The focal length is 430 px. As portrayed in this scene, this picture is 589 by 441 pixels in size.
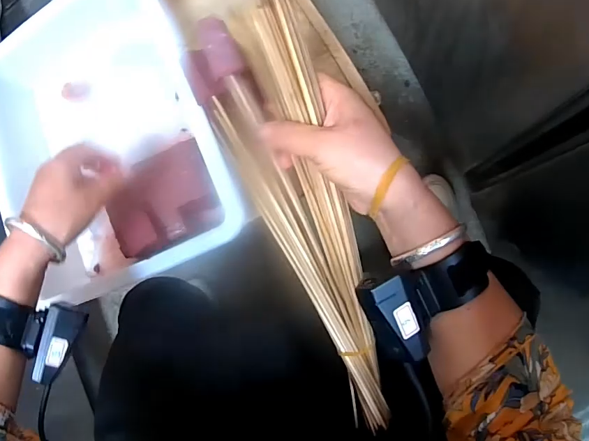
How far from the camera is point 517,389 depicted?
26.1 cm

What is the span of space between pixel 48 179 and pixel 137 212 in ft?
0.424

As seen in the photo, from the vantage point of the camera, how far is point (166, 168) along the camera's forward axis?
0.433 meters

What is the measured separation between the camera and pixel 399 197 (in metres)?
0.272

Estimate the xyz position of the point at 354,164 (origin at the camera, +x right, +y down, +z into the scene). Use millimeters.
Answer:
(40, -36, 278)

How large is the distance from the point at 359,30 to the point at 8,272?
2.625 feet

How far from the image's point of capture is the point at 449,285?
0.273 m

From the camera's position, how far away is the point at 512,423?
25.4cm

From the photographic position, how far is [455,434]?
300mm

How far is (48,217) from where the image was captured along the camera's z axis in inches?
11.55

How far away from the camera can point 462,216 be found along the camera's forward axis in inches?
31.26

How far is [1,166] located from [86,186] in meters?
0.215

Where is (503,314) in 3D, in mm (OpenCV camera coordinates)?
(150, 68, 275)

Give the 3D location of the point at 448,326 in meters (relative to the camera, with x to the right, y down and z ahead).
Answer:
(0.110, 0.075, 0.284)

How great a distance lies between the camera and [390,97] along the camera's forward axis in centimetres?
81.3
